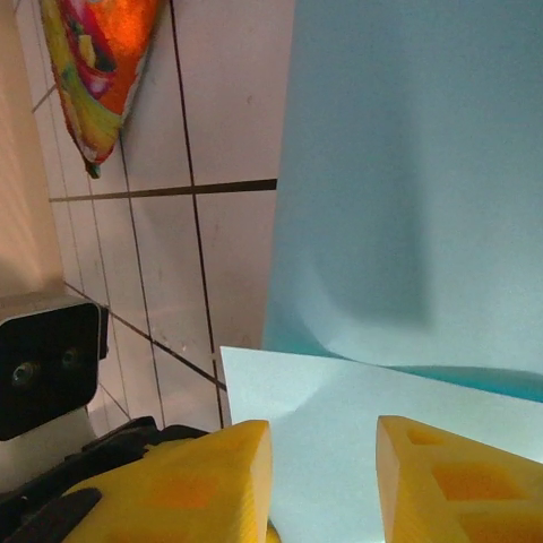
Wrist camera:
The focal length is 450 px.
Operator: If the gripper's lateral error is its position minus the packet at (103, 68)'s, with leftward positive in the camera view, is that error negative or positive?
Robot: negative
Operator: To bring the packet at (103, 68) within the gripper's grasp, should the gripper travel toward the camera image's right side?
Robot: no
